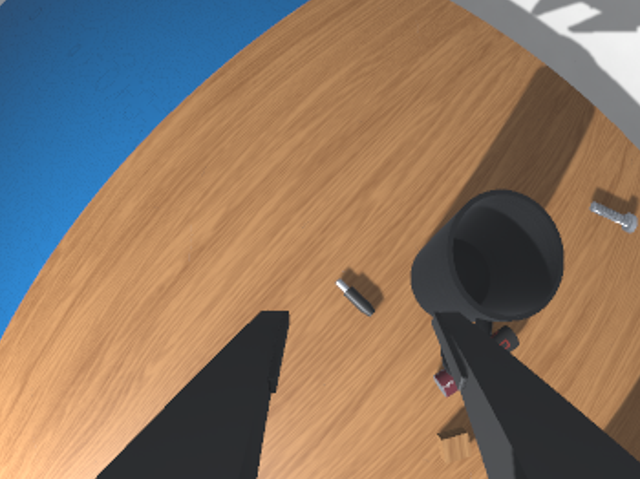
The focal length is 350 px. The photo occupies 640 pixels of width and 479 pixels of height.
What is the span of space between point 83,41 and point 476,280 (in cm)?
236.8

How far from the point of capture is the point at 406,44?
1.055 feet

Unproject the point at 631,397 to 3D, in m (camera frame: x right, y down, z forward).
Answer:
(0.300, 0.157, 0.222)

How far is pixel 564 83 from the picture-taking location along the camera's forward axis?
0.983ft

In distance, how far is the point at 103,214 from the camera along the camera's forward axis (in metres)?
0.307

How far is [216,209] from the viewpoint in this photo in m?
0.297

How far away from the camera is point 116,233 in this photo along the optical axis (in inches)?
11.86

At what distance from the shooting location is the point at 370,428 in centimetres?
24.6

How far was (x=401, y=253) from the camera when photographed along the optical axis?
275 mm

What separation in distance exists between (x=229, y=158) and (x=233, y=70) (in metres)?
0.105

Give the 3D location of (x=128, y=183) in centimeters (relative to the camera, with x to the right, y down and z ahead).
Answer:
(-19.0, -5.4, 31.2)

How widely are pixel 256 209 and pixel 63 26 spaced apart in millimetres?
2592

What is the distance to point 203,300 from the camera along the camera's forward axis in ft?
0.918

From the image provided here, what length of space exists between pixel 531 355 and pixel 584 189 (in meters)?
0.170
